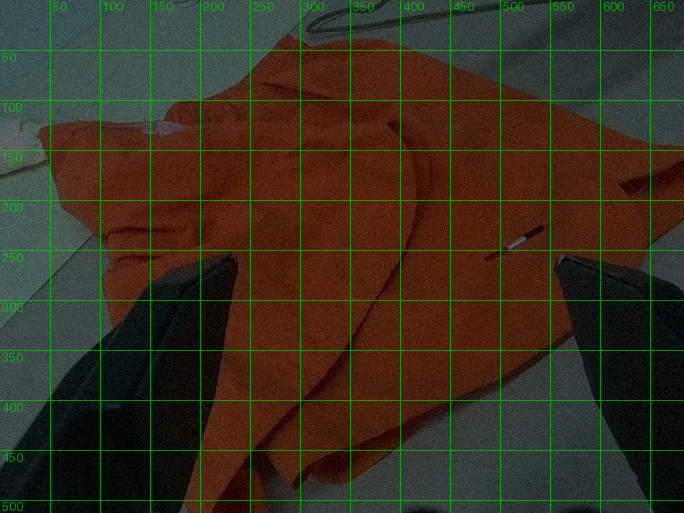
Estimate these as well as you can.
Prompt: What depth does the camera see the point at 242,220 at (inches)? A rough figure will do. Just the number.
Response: 12

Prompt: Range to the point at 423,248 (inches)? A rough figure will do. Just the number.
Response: 10

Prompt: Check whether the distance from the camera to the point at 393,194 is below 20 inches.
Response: yes

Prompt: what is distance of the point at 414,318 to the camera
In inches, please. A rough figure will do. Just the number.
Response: 9

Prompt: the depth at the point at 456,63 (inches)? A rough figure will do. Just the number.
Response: 15

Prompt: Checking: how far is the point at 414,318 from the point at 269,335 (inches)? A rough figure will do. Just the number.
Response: 3

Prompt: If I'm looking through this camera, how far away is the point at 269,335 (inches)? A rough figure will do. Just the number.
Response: 10

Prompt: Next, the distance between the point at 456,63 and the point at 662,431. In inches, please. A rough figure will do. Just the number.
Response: 14

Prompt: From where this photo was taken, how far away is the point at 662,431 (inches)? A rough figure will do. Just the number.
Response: 3

